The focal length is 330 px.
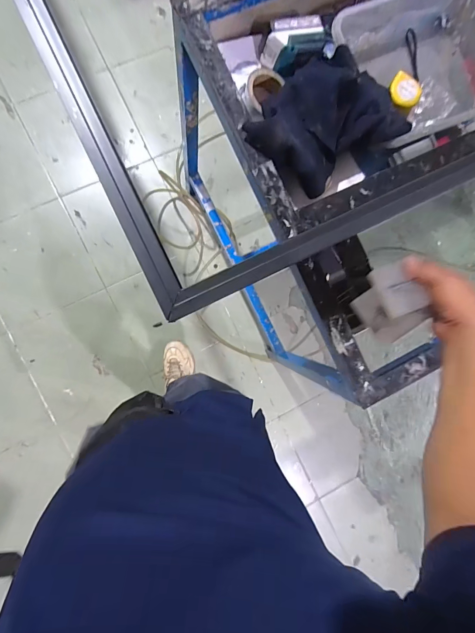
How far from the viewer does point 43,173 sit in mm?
1260

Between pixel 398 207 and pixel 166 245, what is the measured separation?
1020mm

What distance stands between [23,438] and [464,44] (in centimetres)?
176.6

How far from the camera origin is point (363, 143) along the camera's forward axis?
2.102 feet

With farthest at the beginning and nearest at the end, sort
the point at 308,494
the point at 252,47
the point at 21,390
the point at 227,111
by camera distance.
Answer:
1. the point at 308,494
2. the point at 21,390
3. the point at 252,47
4. the point at 227,111

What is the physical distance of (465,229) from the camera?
1483 millimetres

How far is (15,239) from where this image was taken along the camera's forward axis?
1.249 metres

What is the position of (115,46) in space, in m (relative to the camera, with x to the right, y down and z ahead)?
(-0.493, -1.097, 1.321)

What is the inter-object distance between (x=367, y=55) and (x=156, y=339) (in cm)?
108.6

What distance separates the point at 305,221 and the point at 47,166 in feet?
3.810

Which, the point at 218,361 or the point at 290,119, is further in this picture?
the point at 218,361

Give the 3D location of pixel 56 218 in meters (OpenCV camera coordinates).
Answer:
(-0.703, -0.381, 1.266)

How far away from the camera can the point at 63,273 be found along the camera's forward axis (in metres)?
1.282

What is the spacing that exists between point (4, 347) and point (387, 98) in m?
1.443

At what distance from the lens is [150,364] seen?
131.1cm

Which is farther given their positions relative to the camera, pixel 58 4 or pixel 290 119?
pixel 58 4

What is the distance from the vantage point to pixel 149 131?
132.2cm

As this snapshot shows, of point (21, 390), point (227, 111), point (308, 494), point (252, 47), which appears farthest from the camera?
point (308, 494)

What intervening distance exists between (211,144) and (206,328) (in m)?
0.749

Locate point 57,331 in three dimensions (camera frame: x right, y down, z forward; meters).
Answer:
(-0.708, 0.057, 1.281)

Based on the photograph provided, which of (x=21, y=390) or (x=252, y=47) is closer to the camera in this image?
(x=252, y=47)

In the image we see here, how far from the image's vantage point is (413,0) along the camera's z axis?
2.172ft

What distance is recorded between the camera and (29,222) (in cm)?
125.4
